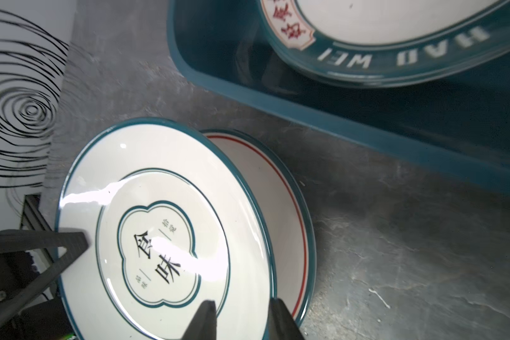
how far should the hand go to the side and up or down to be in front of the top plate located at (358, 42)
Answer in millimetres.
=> 76 millimetres right, 104 millimetres up.
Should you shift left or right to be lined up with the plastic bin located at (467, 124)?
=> Right.
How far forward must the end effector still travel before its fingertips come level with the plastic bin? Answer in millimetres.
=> Around 62 millimetres.
